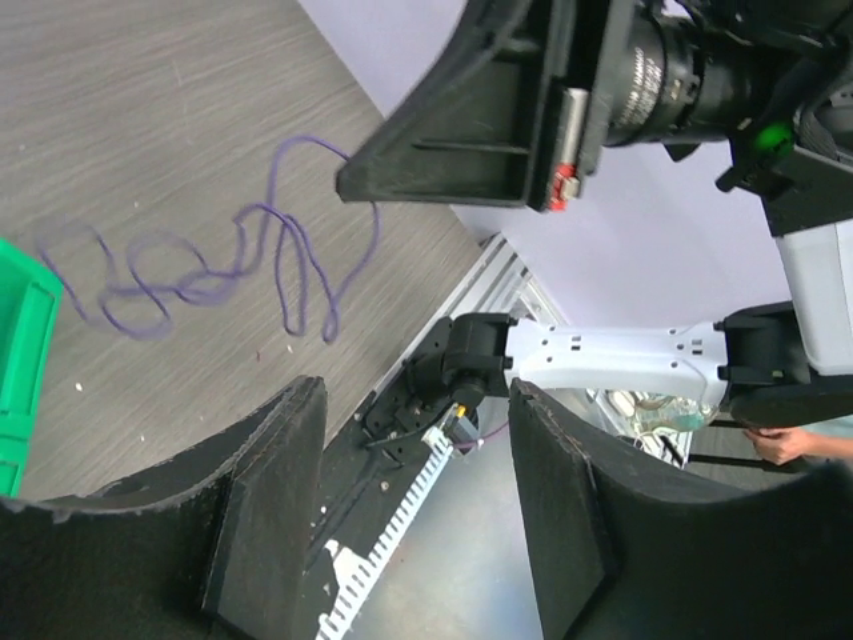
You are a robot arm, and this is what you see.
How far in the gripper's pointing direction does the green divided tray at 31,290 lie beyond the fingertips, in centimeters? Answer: Counting only the direction the gripper points, the green divided tray at 31,290 is ahead of the jaw tips by 17 cm.
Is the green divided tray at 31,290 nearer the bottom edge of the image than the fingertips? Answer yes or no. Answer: No.
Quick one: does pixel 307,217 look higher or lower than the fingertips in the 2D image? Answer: In the 2D image, pixel 307,217 appears higher than the fingertips.
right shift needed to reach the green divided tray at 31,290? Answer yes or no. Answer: No
